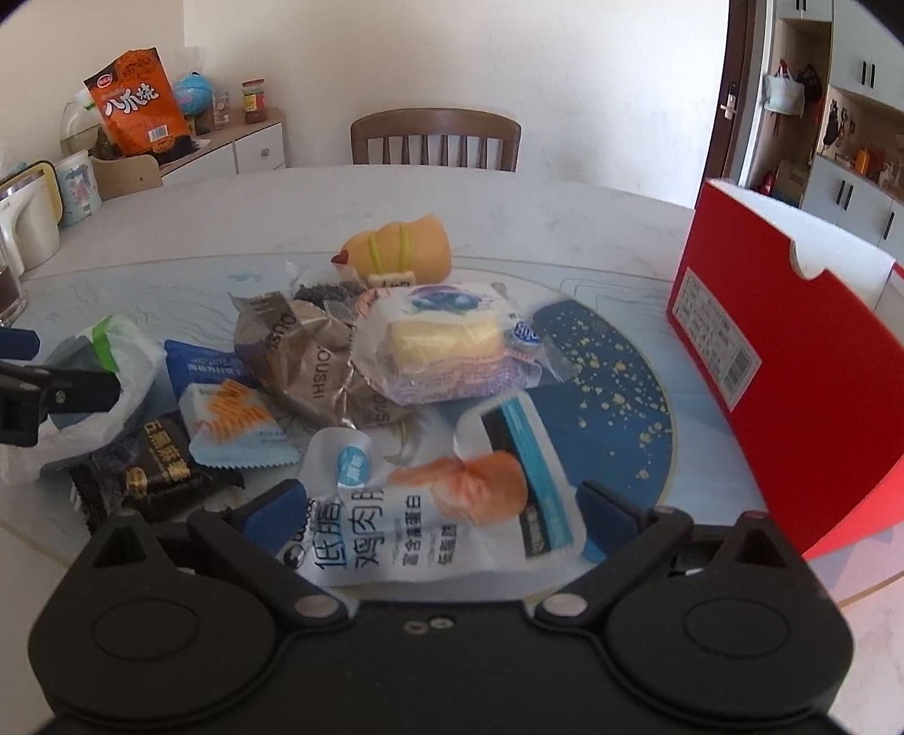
<question>With fake shallow focus locked on the nearest part of the scene, which of the yellow duck toy or the black packet near (x=153, y=475) would look softer?
a) the black packet
b) the yellow duck toy</question>
<answer>b</answer>
<question>Suppose the image is mirrored top-to-bottom; is the wrapped cake then positioned lower in it than the white chicken-sausage pouch?
a) no
b) yes</question>
<answer>b</answer>
<question>For a narrow frame that holds only half the photo, left or right, which half should go in so the blue-and-orange snack packet near (x=232, y=419) is included?
a) right
b) left</question>
<answer>b</answer>
<question>Which way in the image would the wrapped cake need to slide to cover the blue-and-orange snack packet near (x=232, y=419), left or right?
a) right
b) left</question>
<answer>b</answer>
<question>Interpolating halfway from the black packet near (x=153, y=475) toward the wrapped cake, is the new point to the left or right of where you started?
a) right
b) left</question>
<answer>a</answer>
<question>If you stood opposite the camera facing the lens, which side is the black packet near (x=153, y=475) on, left or right?
a) right
b) left</question>
<answer>a</answer>
